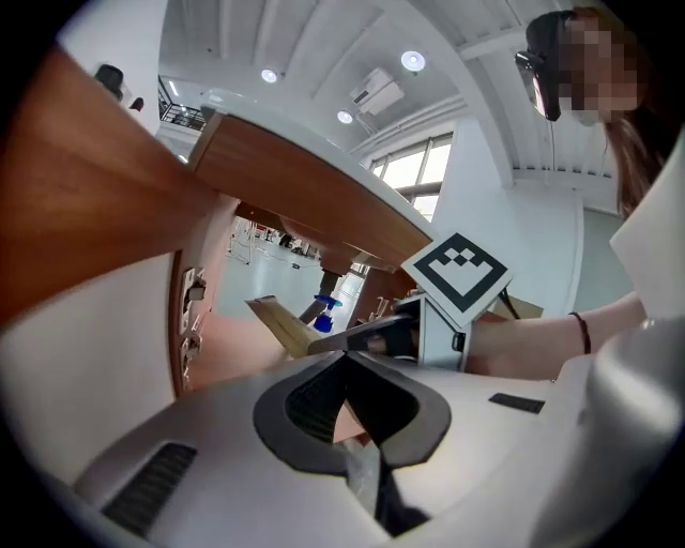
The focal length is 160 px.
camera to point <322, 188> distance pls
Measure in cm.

15.9

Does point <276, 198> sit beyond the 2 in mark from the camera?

yes

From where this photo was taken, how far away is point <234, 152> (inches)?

4.3

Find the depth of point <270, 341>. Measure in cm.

33.4

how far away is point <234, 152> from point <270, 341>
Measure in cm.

35.4

